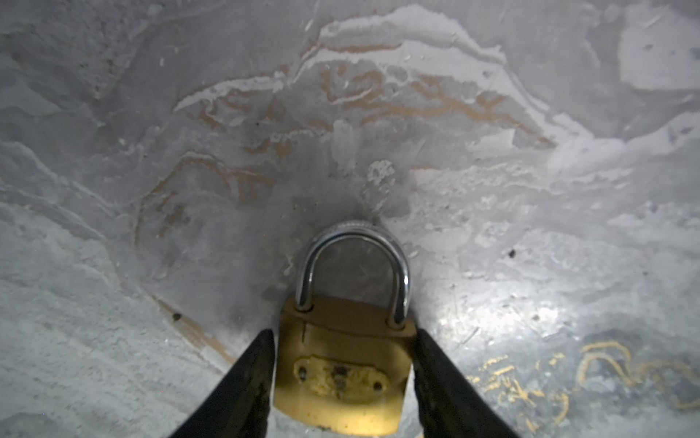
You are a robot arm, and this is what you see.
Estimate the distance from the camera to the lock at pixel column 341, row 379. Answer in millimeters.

83mm

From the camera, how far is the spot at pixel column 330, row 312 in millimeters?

87mm

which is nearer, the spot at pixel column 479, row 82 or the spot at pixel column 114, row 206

The spot at pixel column 479, row 82

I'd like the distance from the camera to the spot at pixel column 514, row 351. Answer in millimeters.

93mm

